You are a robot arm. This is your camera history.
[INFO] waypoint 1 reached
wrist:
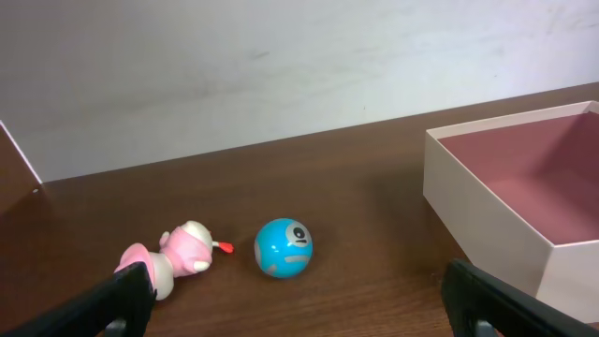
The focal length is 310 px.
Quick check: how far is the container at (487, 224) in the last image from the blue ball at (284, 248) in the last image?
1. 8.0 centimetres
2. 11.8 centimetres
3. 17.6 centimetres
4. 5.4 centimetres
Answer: 3. 17.6 centimetres
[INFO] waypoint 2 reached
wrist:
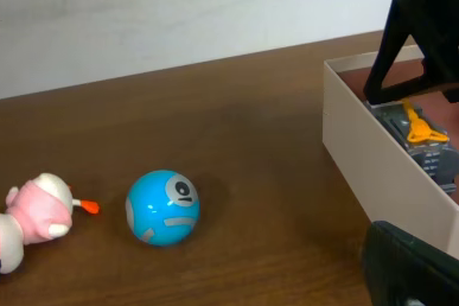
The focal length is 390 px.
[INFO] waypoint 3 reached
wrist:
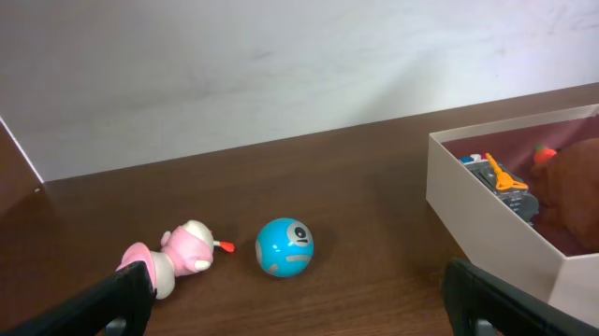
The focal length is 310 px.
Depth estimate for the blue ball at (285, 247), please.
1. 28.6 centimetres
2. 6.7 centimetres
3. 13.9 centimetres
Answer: 1. 28.6 centimetres
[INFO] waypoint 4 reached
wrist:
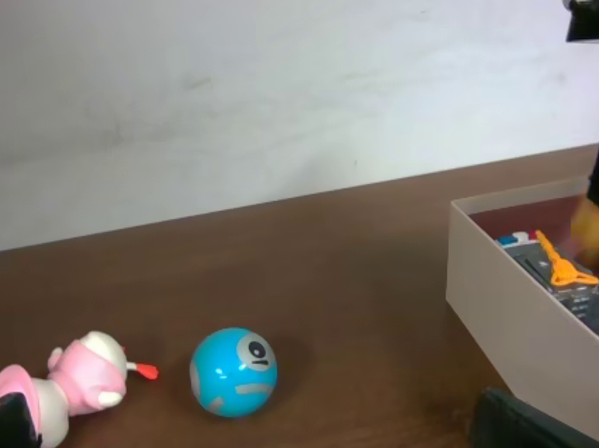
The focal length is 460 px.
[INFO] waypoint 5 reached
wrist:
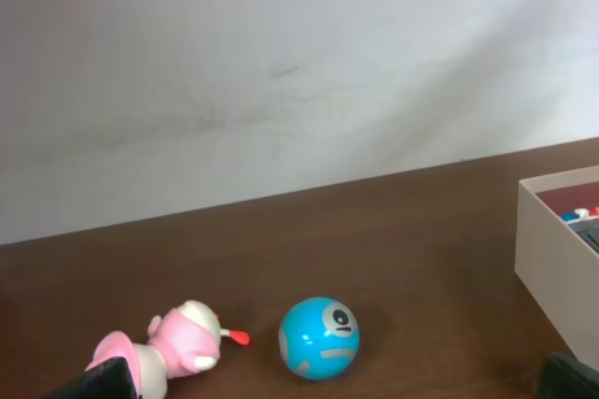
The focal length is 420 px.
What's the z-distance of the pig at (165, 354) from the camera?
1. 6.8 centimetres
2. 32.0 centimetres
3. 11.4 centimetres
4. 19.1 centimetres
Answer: 2. 32.0 centimetres
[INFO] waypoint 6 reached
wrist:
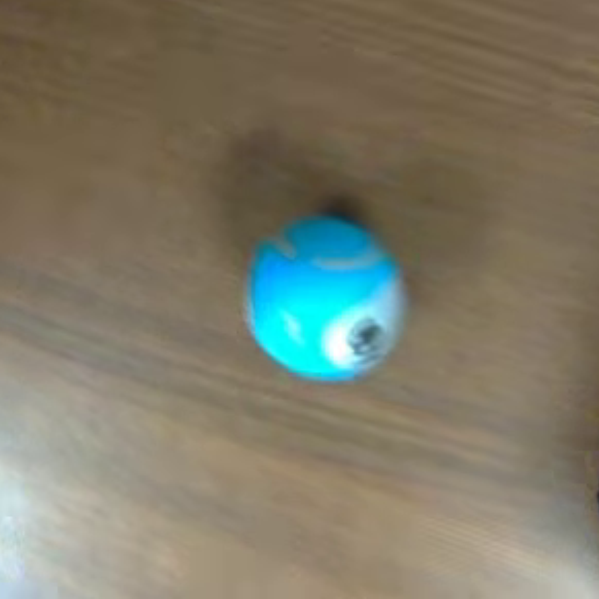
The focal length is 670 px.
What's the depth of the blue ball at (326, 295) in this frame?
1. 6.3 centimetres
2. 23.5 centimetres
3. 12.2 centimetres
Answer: 2. 23.5 centimetres
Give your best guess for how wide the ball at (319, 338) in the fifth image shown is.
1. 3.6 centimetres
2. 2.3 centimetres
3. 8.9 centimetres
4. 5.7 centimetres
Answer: 4. 5.7 centimetres
